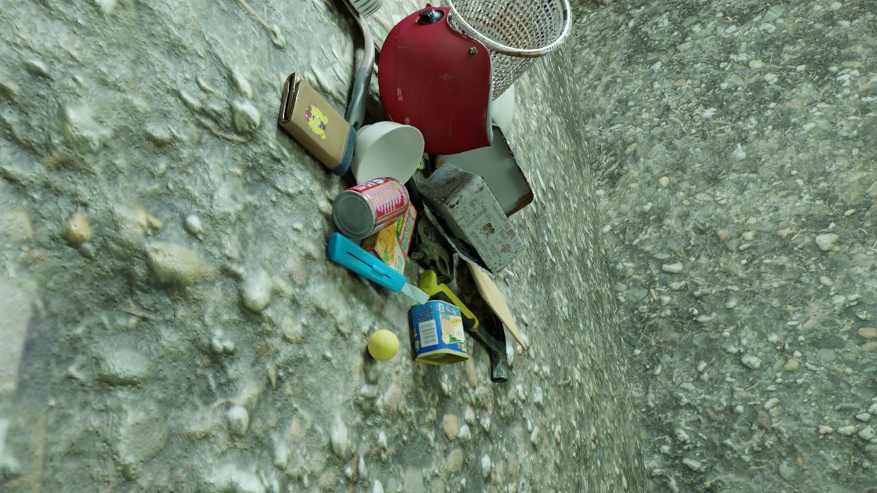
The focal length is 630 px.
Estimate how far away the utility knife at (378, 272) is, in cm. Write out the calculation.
Edge pixels: (328, 241), (424, 303)
True size across the view ≈ 15.4 cm
Apparent size = √((424 - 328)² + (303 - 241)²) = 114 px
Depth = focal length · true size / apparent size = 630 · 15.4 / 114 = 85.1 cm
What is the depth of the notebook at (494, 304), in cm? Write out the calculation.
Edge pixels: (467, 262), (527, 347)
True size across the view ≈ 19.9 cm
Apparent size = √((527 - 467)² + (347 - 262)²) = 104 px
Depth = focal length · true size / apparent size = 630 · 19.9 / 104 = 120.5 cm
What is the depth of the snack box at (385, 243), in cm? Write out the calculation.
Edge pixels: (413, 205), (376, 257)
True size across the view ≈ 9.4 cm
Apparent size = √((413 - 376)² + (257 - 205)²) = 64 px
Depth = focal length · true size / apparent size = 630 · 9.4 / 64 = 92.5 cm
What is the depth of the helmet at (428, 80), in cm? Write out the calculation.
Edge pixels: (434, 6), (434, 154)
True size across the view ≈ 22.3 cm
Apparent size = 154 - 6 = 148 px
Depth = focal length · true size / apparent size = 630 · 22.3 / 148 = 94.9 cm
